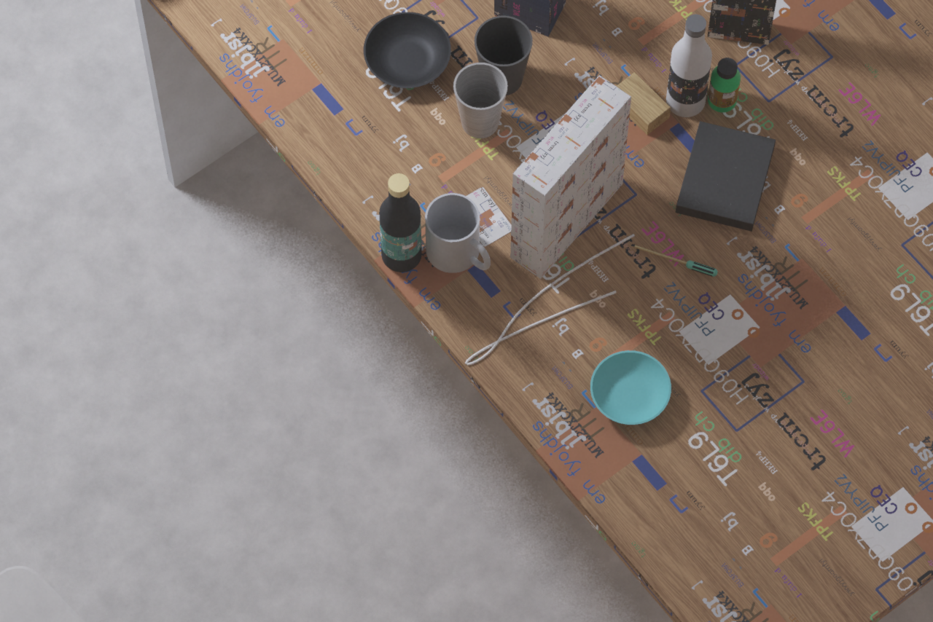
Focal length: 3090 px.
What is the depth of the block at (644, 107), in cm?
477.1
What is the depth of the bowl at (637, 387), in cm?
448.1
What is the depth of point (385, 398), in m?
5.218
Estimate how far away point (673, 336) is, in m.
4.544
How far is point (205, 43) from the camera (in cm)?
475.2
